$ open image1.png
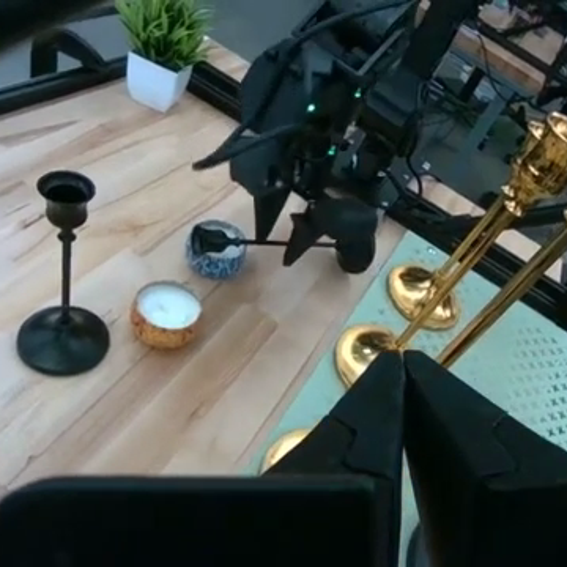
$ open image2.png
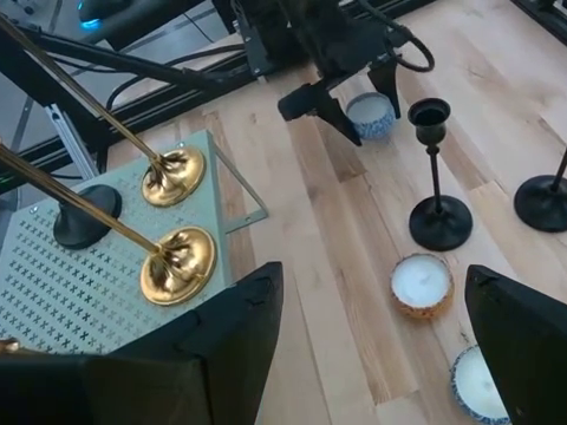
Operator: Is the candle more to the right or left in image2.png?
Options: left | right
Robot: right
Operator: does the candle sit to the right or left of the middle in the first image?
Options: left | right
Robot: left
